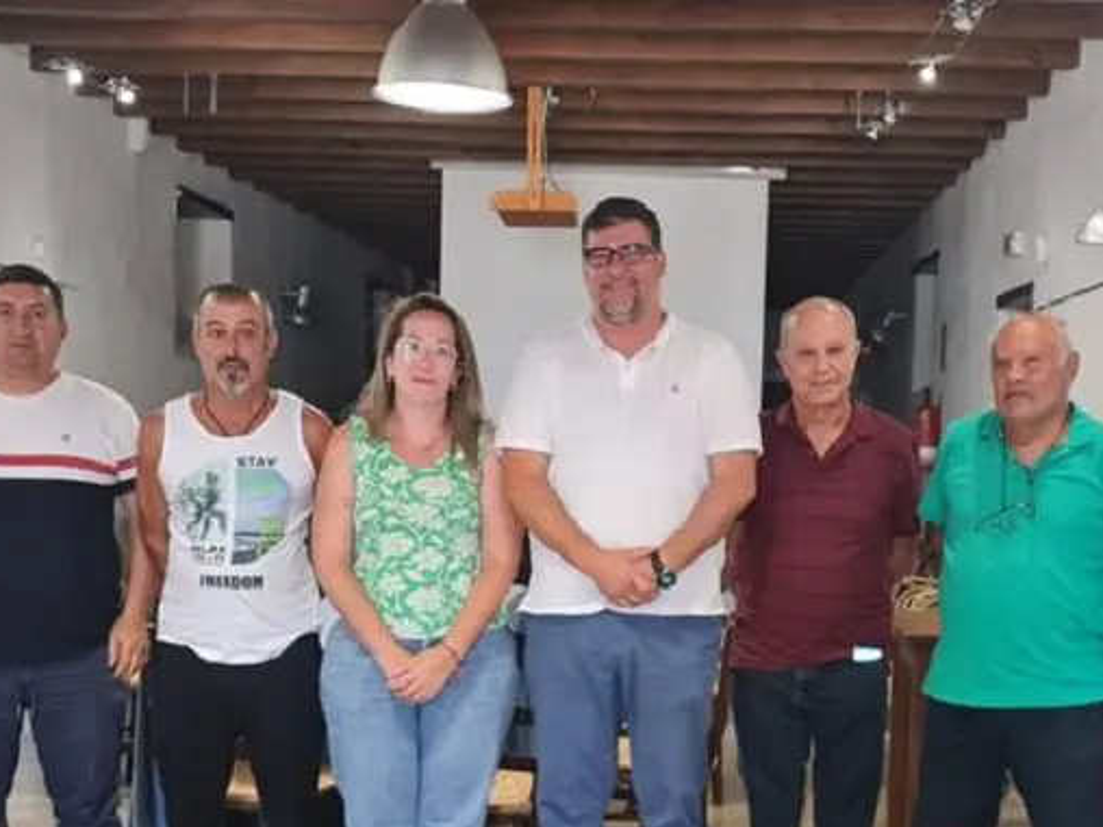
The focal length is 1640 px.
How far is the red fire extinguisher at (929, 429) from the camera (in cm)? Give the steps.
Endpoints: (927, 390), (929, 467)
Physical span ~ 40.8 cm
Apparent span = sqrt((929 - 927)**2 + (467 - 390)**2) = 77 px
Distance = focal length * physical span / apparent span = 1640 * 40.8 / 77 = 869.0 cm
